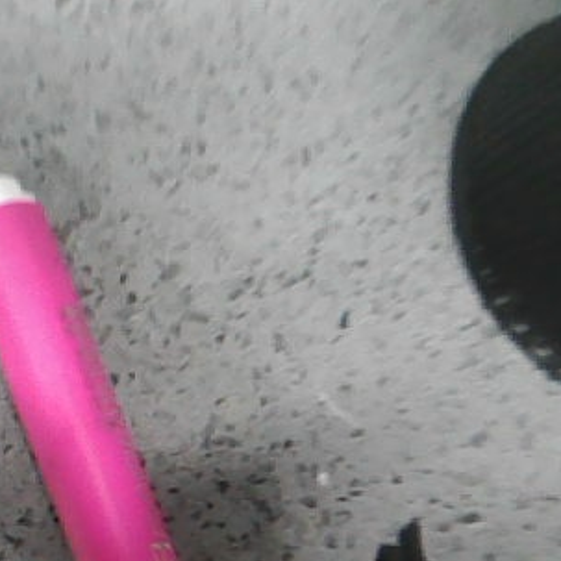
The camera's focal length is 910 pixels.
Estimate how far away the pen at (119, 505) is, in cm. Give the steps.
True size ≈ 1.5 cm
Endpoints: (63, 527), (152, 494)
Apparent size = √((152 − 63)² + (527 − 494)²) = 95 px
Depth = focal length × true size / apparent size = 910 × 1.5 / 95 = 14.4 cm
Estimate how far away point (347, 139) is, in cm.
17.0
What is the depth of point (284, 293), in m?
0.16
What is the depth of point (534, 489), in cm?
16.6
